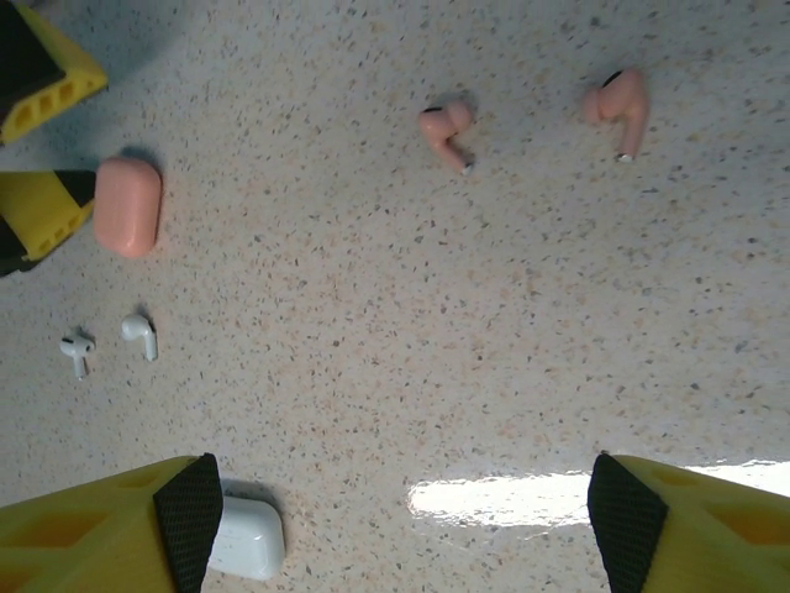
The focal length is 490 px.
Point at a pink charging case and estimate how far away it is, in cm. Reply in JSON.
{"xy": [127, 198], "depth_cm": 28.8}
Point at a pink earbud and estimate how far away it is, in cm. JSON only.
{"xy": [621, 95], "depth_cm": 17.1}
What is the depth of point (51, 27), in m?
0.21
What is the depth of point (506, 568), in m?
0.22
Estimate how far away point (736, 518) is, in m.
0.07
